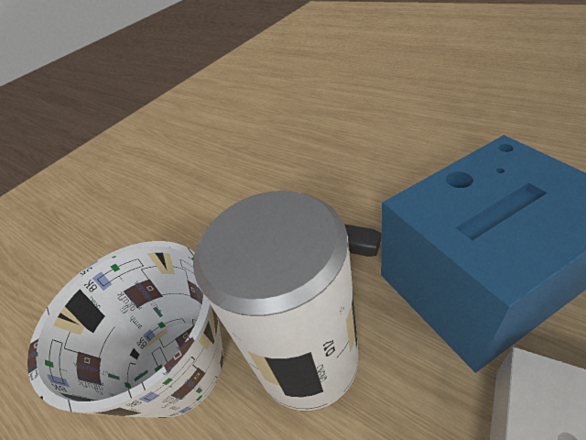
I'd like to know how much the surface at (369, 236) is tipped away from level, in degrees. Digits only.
4

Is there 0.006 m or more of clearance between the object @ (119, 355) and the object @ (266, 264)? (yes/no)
yes

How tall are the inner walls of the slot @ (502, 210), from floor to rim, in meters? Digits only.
0.006

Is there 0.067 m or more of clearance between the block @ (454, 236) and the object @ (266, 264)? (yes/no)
no

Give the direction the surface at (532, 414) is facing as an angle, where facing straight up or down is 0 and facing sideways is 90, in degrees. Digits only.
0

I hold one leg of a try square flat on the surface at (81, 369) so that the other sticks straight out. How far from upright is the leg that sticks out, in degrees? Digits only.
77

